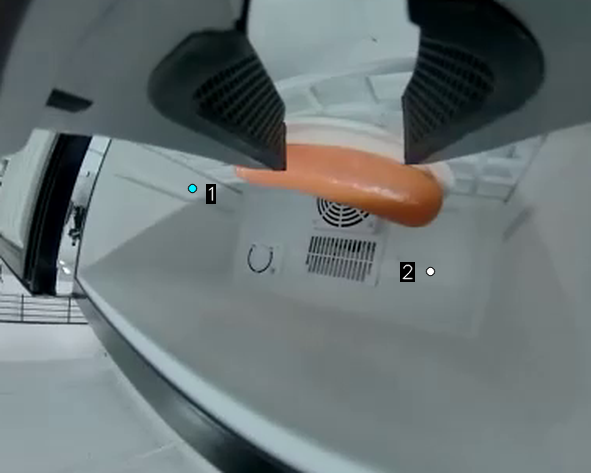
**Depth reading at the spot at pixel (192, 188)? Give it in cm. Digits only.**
30.7

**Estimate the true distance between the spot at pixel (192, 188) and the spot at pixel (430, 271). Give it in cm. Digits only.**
29.9

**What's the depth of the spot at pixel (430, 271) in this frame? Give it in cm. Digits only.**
20.9

